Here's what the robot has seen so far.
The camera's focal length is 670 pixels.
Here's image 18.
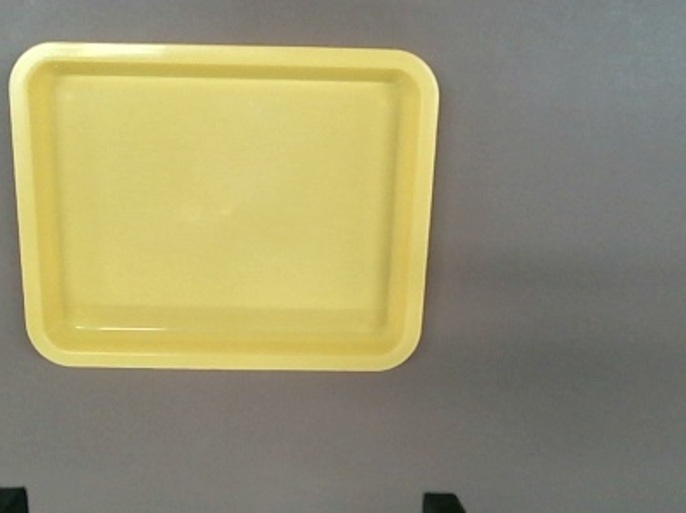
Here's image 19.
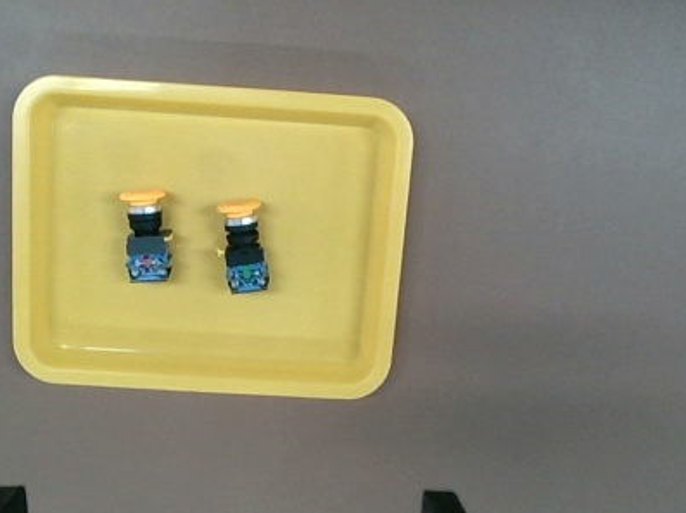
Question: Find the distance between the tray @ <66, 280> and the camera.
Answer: Approximately 22.9 in.

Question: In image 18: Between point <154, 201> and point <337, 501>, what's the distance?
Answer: Approximately 13.0 in.

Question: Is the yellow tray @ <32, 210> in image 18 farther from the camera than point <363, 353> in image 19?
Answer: No.

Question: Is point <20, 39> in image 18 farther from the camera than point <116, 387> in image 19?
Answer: No.

